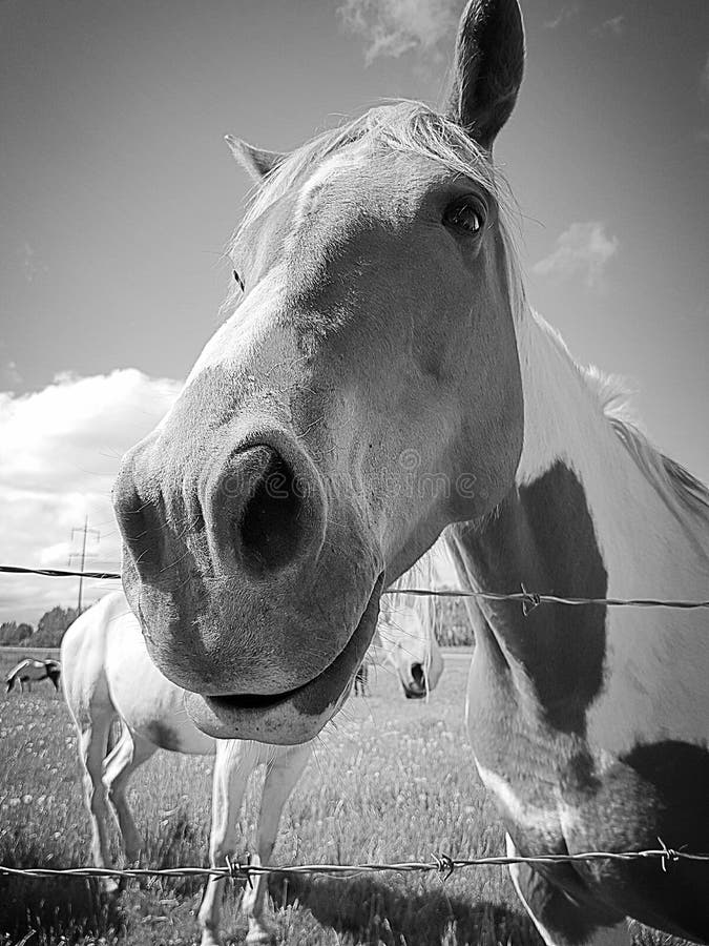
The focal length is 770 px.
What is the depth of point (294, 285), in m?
1.093
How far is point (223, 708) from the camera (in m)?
0.957
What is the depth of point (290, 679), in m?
0.927
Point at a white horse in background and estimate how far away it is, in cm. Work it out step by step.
Pixel: (165, 724)
Opposite edges: (80, 756), (436, 683)
Apparent size = √((436 − 80)² + (756 − 683)²) = 363 px
True size ≈ 165.0 cm
Depth = focal length × true size ÷ apparent size = 770 × 165.0 ÷ 363 = 350.0 cm
